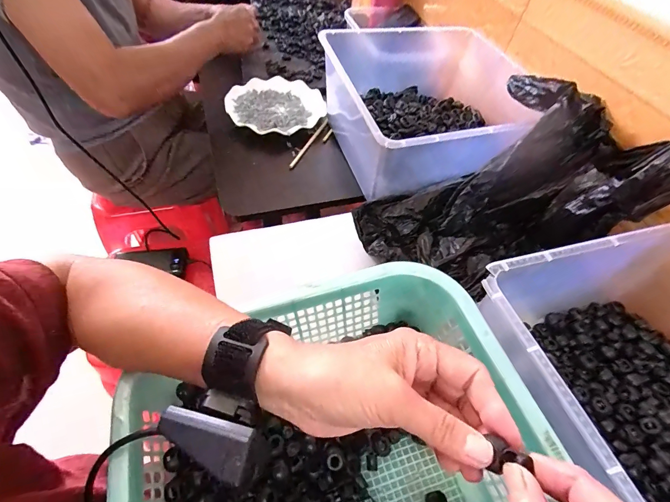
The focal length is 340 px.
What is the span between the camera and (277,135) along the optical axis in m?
0.608

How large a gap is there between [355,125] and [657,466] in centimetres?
57.8

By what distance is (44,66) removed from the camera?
1.810ft

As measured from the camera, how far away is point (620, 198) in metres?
0.356

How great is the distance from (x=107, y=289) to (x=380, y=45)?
59.7cm

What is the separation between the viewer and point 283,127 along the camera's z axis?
619 mm

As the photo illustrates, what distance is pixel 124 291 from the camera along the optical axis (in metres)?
0.251

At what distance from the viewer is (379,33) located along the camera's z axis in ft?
1.938

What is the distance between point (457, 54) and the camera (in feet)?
2.190

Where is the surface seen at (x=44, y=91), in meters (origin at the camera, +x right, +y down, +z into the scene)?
(-0.532, -0.292, 0.609)

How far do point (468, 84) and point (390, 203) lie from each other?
15.08 inches

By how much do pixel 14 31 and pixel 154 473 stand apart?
640 mm

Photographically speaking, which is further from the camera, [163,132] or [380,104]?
[163,132]

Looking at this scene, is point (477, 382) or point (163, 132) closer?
point (477, 382)

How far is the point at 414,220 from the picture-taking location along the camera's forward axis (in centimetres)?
44.6

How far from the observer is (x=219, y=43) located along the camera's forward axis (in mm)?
627

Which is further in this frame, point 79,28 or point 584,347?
point 79,28

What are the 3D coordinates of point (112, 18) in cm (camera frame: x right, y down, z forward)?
(-44.9, -46.9, 67.7)

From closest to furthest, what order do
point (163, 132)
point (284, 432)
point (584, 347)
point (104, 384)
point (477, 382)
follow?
1. point (477, 382)
2. point (284, 432)
3. point (584, 347)
4. point (104, 384)
5. point (163, 132)

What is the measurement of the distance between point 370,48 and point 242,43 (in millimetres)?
247

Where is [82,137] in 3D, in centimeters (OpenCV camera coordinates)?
(-53.5, -23.9, 70.3)

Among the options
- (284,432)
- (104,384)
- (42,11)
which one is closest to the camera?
(284,432)

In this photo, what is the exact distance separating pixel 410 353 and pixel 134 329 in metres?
0.190
